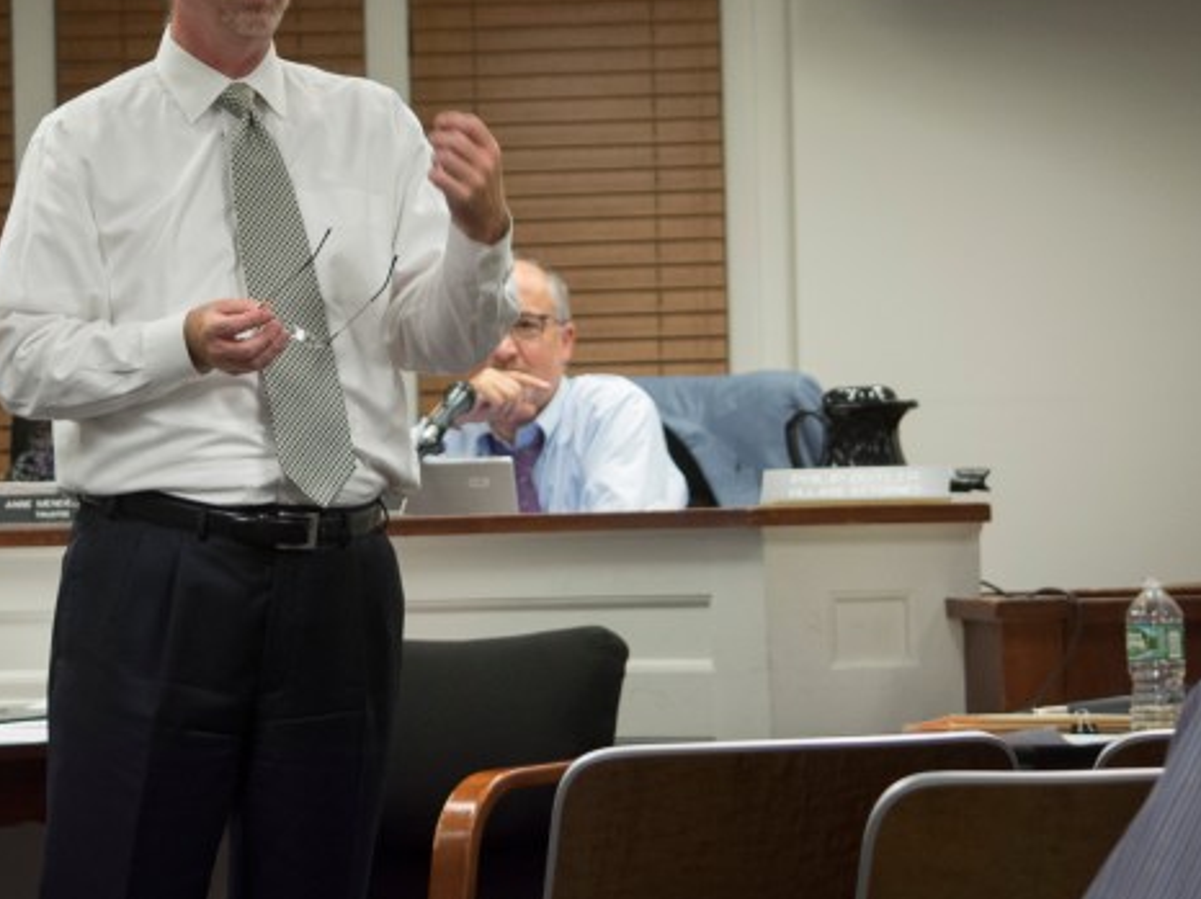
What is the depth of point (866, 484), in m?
6.931
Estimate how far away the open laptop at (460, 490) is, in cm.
703.6
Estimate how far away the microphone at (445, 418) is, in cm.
737.0
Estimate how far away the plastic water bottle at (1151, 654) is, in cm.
652.8
